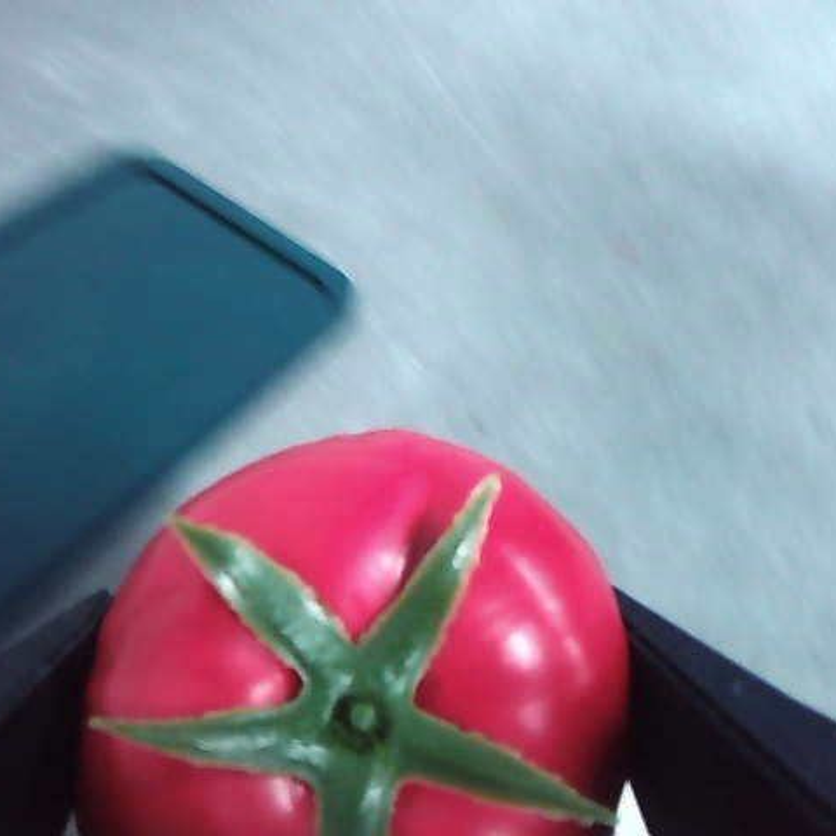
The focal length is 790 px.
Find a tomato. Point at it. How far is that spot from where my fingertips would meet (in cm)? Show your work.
Where the fingertips would meet: at (362, 608), depth ≈ 12.3 cm
Tomato: at (364, 640), depth ≈ 9.6 cm
Forward = object depth − fingertip depth = 9.6 − 12.3 = -2.7 cm
Right of the fingertips ≈ 0.0 cm
Down from the fingertips ≈ -0.3 cm
Straight-line distance = √(forward² + right² + down²) = √((-2.7)² + 0.0² + (-0.3)²) = 2.7 cm
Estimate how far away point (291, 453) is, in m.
0.119
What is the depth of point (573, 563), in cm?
10.8
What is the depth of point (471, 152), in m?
0.481
